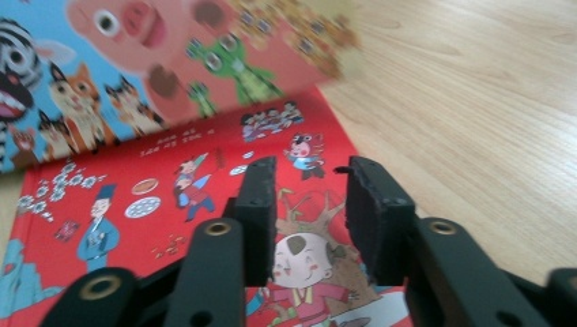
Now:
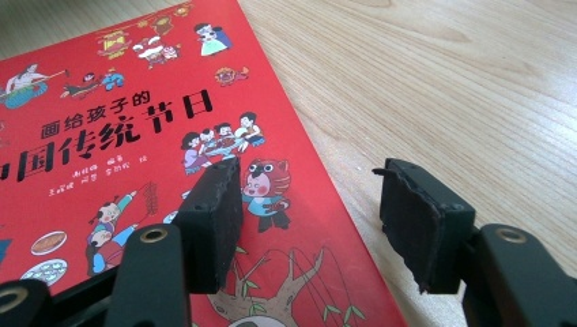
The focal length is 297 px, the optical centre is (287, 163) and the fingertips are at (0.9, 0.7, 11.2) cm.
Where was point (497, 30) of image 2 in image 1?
[483, 47]
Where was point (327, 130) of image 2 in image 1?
[350, 116]
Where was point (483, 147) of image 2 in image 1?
[470, 130]
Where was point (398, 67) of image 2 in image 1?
[404, 72]
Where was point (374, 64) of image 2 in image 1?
[386, 70]
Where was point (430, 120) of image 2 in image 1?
[429, 110]
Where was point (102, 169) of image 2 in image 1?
[180, 138]
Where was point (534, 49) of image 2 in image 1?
[511, 61]
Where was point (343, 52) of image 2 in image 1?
[361, 61]
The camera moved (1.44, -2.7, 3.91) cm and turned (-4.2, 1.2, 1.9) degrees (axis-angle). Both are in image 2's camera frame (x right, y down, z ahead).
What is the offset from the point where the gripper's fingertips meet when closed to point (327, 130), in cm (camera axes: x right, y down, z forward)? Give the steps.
In image 1: (350, 116)
Lens distortion: small
Without the rotation = (350, 116) rotated by (4.2, -1.2, -1.9) degrees = (342, 92)
Shift in y = 92 - 130 = -38 px
Pixels from centre = 92 - 163 = -71 px
Depth = (focal length · move down - pixels from centre · move ahead) / shift = (297 · (-2.7) - (-71) · 3.91) / (-38) = (-801.9 - (-277.61)) / (-38) = -524.29 / (-38) = 13.8 cm
Right of the camera = (x - centre x) · depth / focal length = (327 - 287) · 13.8 / 297 = 1.9 cm
Down from the camera = (y - centre y) · depth / focal length = (130 - 163) · 13.8 / 297 = -1.5 cm
From the fingertips = (right, down, depth) - fingertips = (1.9, -1.5, 13.8) - (0.9, 0.7, 11.2) = (1.0, -2.2, 2.6) cm
Between the fingers? no
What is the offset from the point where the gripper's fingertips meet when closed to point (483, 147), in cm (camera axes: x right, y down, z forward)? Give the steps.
In image 1: (470, 130)
Lens distortion: small
Without the rotation = (470, 130) rotated by (4.2, -1.2, -1.9) degrees = (462, 102)
Shift in y = 102 - 147 = -45 px
Pixels from centre = 102 - 163 = -61 px
Depth = (focal length · move down - pixels from centre · move ahead) / shift = (297 · (-2.7) - (-61) · 3.91) / (-45) = (-801.9 - (-238.51)) / (-45) = -563.39 / (-45) = 12.5 cm
Right of the camera = (x - centre x) · depth / focal length = (483 - 287) · 12.5 / 297 = 8.2 cm
Down from the camera = (y - centre y) · depth / focal length = (147 - 163) · 12.5 / 297 = -0.7 cm
From the fingertips = (right, down, depth) - fingertips = (8.2, -0.7, 12.5) - (0.9, 0.7, 11.2) = (7.3, -1.4, 1.3) cm
Between the fingers? no
